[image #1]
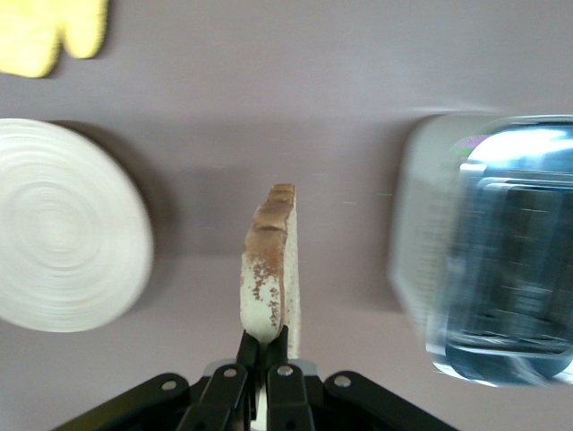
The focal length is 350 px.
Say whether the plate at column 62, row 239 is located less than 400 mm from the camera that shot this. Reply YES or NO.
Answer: NO
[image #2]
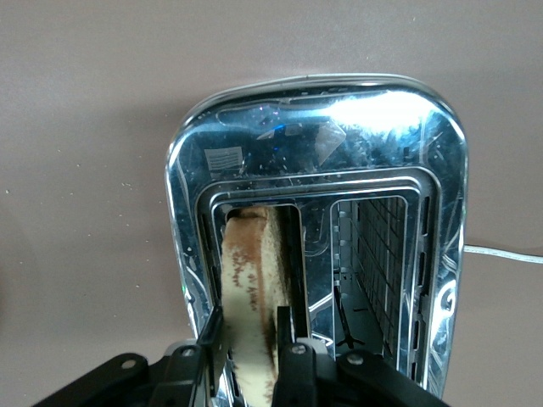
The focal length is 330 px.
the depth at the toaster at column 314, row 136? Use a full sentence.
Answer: Looking through the camera, the toaster at column 314, row 136 is about 149 mm away.
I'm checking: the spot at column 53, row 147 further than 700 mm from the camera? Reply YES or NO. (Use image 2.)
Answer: NO
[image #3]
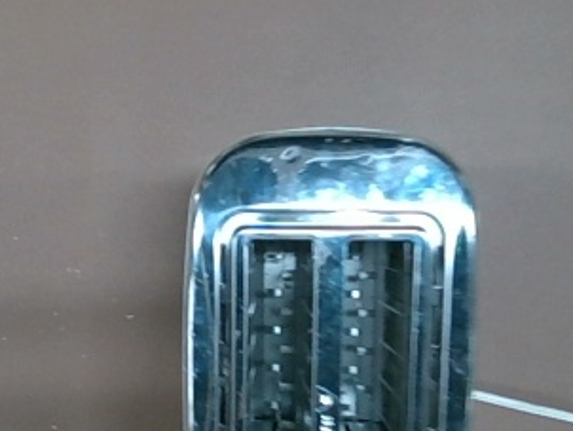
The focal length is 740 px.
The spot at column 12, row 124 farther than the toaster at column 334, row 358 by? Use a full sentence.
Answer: From the camera, the spot at column 12, row 124 is more distant than the toaster at column 334, row 358 by 173 mm.
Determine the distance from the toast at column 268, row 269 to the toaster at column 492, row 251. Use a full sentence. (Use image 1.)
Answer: The 3D distance between the toast at column 268, row 269 and the toaster at column 492, row 251 comes to 242 mm.
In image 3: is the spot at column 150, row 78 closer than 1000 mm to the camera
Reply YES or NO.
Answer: YES
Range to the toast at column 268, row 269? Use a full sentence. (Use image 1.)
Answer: The photo places the toast at column 268, row 269 at a depth of 143 mm.
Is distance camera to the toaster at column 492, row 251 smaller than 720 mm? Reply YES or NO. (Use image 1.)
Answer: YES
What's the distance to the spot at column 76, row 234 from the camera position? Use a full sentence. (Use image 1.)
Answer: The spot at column 76, row 234 has a depth from the camera of 482 mm.
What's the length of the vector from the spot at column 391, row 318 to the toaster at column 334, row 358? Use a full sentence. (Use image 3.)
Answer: The spot at column 391, row 318 and the toaster at column 334, row 358 are 69 mm apart.
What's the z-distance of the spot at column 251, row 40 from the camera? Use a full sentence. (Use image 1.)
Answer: The camera sees the spot at column 251, row 40 at a depth of 416 mm.
